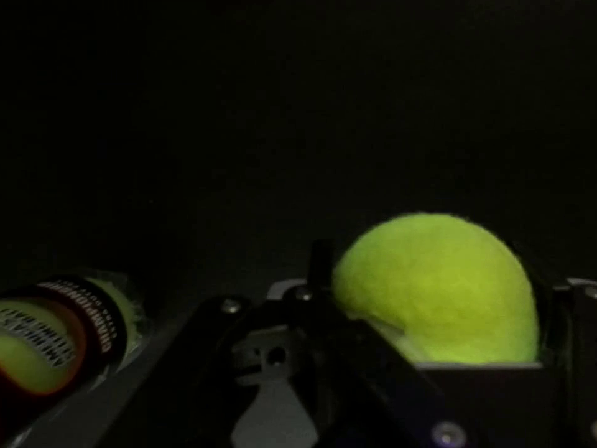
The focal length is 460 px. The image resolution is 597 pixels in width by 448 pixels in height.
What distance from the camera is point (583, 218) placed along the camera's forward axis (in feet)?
0.930

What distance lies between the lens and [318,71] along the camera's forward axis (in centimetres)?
30.5

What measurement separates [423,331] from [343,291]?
0.027m

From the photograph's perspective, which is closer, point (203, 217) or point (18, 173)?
point (203, 217)

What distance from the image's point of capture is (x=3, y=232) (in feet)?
1.188

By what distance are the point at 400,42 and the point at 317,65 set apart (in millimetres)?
56

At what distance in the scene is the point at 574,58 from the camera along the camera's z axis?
0.899 ft

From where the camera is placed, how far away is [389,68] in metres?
0.296

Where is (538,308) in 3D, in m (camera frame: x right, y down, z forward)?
(0.071, 0.025, 0.130)

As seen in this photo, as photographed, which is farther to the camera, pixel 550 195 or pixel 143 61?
pixel 143 61

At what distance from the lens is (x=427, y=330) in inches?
4.94

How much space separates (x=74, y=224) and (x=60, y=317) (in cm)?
10.9

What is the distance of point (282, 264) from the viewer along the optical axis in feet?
1.067

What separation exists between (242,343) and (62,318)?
19.4 centimetres

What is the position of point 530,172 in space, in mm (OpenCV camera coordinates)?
(151, -34, 287)

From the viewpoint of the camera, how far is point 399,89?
29.6cm

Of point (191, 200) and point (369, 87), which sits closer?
point (369, 87)
